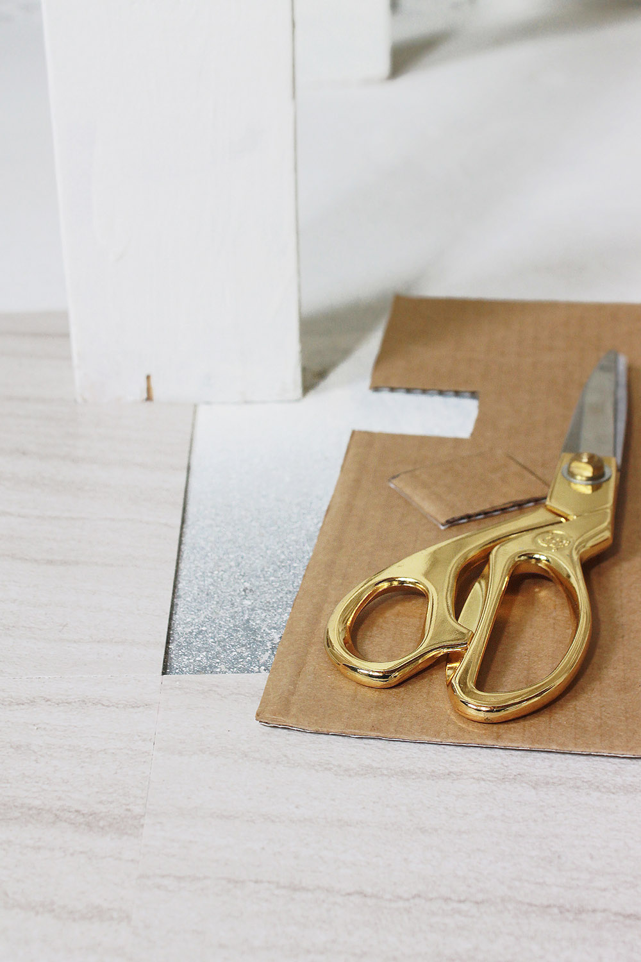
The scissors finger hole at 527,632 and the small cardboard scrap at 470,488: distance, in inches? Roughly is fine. Approximately 4 inches
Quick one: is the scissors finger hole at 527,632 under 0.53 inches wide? Nope
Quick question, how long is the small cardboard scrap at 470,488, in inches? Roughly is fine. Approximately 3 inches
